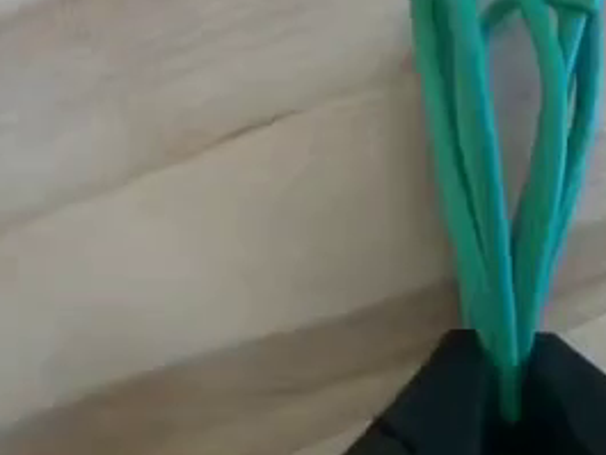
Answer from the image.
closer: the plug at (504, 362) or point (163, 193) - The plug at (504, 362).
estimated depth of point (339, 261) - 5 inches.
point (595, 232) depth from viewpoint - 5 inches.
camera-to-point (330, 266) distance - 5 inches.
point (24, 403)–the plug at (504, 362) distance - 3 inches.
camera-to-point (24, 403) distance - 5 inches.
